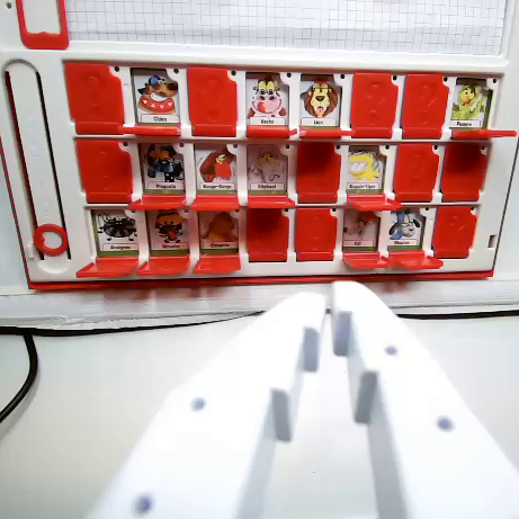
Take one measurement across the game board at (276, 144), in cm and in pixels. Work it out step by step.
Actual size ≈ 31.4 cm
Edge pixels: (0, 144), (517, 144)
Size in pixels = 517 - 0 = 517 px
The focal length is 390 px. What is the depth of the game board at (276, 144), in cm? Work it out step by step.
Depth = focal length × actual size / size in pixels = 390 × 31.4 / 517 = 23.7 cm
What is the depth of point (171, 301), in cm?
26.2
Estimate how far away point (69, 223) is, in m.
0.24
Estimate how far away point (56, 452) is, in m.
0.23
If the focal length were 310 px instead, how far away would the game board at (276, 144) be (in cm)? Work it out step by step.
Depth = focal length × actual size / size in pixels = 310 × 31.4 / 517 = 18.8 cm
